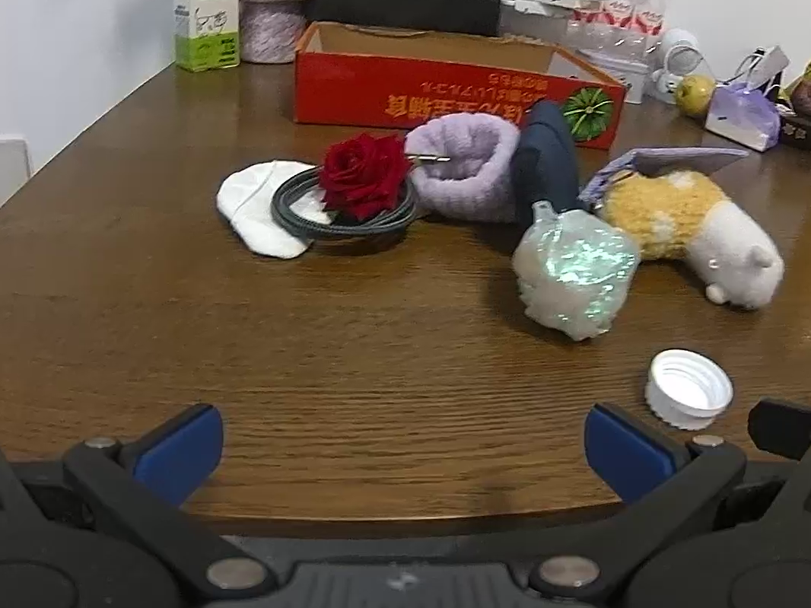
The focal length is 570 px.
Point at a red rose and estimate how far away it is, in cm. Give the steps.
Position in the image: (364, 176)
Edge pixels: (322, 190), (412, 160)
Size in the image = √((412 − 322)² + (190 − 160)²) = 95 px
Real size ≈ 5.7 cm
Depth = focal length × real size ÷ size in the image = 570 × 5.7 ÷ 95 = 34.2 cm
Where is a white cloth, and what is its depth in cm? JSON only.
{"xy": [256, 211], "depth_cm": 33.3}
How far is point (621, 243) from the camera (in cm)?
26.2
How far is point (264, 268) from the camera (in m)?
0.310
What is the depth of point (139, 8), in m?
0.796
